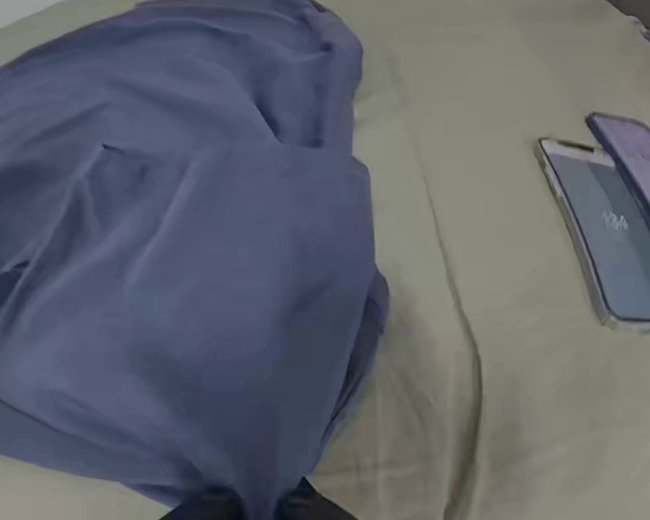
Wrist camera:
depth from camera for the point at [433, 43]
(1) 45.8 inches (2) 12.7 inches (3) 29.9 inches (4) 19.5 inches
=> 2
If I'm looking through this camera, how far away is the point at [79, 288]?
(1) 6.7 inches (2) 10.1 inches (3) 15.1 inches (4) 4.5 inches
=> 1
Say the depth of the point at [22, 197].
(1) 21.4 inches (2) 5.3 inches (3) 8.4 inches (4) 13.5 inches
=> 3
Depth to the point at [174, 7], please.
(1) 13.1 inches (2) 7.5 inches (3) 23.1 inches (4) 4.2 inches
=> 1
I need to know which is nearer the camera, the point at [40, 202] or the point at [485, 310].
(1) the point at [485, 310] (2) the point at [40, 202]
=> 1
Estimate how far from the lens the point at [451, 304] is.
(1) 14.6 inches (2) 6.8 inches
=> 2
